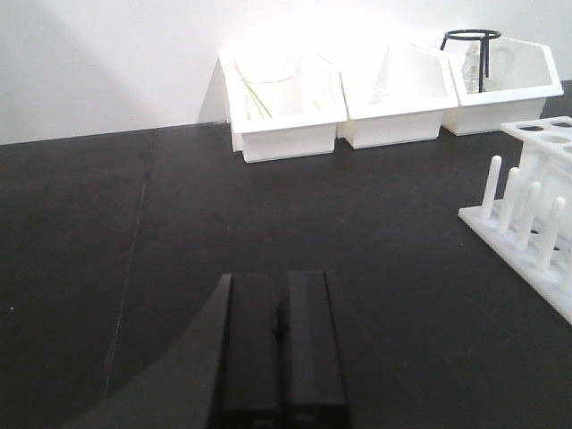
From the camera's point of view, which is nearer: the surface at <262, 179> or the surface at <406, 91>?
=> The surface at <262, 179>.
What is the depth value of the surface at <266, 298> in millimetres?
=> 101 mm.
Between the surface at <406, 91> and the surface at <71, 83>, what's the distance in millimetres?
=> 557 mm.
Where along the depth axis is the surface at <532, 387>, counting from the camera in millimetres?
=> 283 mm.
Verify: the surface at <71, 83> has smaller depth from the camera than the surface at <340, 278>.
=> No.
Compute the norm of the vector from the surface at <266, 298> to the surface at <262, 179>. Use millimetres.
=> 482 mm.
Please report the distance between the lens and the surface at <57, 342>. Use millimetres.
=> 344 mm.
